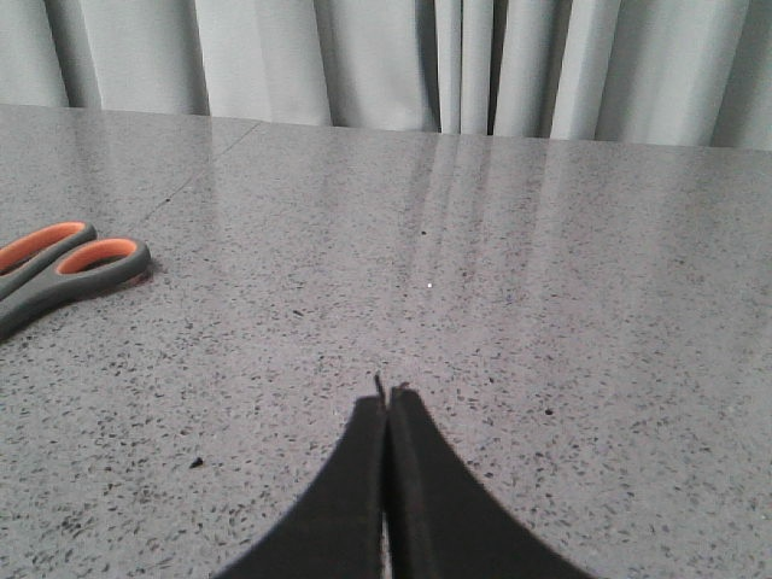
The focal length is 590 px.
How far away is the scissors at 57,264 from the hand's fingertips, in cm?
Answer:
25.0
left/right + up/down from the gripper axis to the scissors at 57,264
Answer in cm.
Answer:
left 16.5, then down 2.8
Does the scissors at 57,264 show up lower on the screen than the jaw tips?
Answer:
no
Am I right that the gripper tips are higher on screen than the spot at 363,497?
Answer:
yes
